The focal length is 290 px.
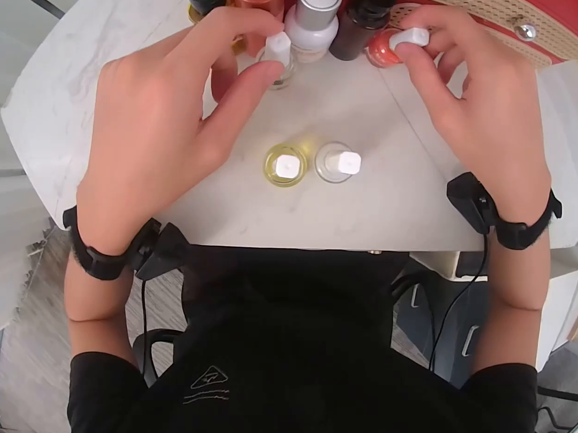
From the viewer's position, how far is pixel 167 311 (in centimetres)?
104.7

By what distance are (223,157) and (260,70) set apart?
55 millimetres

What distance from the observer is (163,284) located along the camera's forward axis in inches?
41.56

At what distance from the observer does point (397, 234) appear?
0.26 m

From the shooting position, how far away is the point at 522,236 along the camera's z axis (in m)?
0.17

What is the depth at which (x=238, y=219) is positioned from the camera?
0.823ft

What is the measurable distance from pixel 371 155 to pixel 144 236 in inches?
8.02

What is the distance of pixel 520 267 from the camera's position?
0.22 metres

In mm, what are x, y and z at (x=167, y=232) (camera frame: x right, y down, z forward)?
(-98, 13, 214)

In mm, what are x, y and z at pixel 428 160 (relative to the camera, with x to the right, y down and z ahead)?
(134, -54, 249)

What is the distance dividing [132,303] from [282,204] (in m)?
1.18

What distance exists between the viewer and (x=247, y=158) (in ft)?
0.78

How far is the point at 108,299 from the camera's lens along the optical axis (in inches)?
9.72

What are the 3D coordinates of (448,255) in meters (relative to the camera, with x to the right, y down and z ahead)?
(0.290, 0.073, 0.461)

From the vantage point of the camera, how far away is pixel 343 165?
168mm
